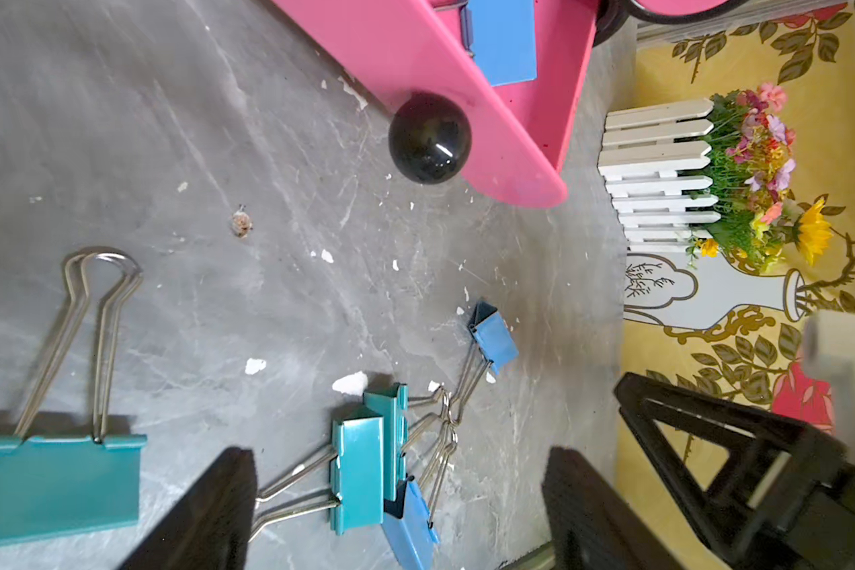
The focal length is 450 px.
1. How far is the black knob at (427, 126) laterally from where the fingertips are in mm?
12 mm to the right
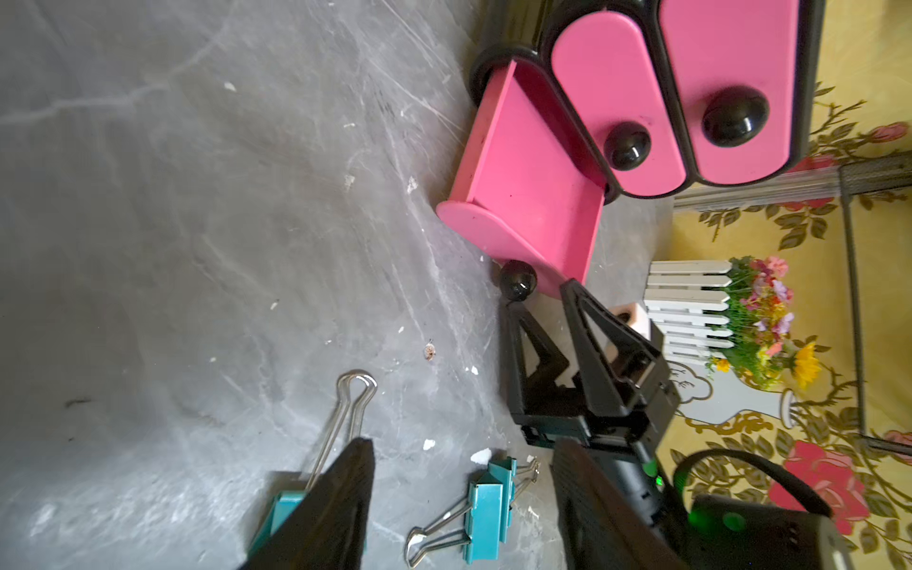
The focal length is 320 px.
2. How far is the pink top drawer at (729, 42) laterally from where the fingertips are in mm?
141 mm to the right
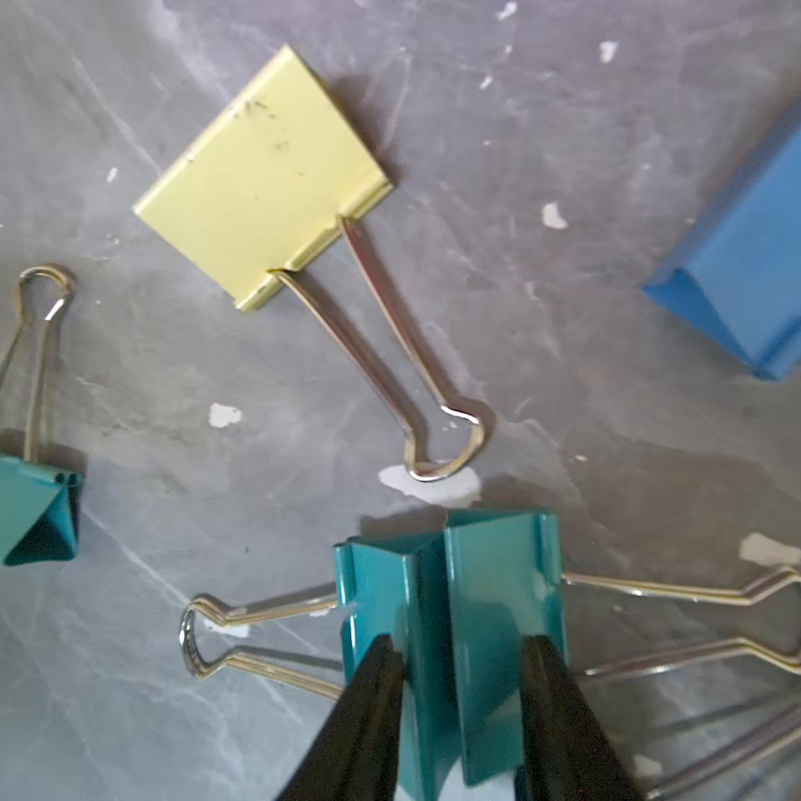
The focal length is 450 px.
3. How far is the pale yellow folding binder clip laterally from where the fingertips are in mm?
44 mm to the left
